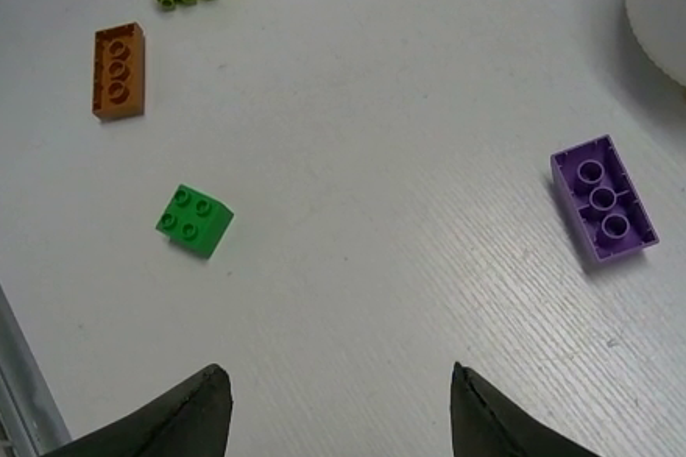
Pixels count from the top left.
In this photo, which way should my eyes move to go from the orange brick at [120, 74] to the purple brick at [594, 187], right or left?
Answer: right
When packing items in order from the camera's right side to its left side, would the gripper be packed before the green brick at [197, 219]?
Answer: yes
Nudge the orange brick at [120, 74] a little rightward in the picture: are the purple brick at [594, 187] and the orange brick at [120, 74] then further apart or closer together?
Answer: closer together
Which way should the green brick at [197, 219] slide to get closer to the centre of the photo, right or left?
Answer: right
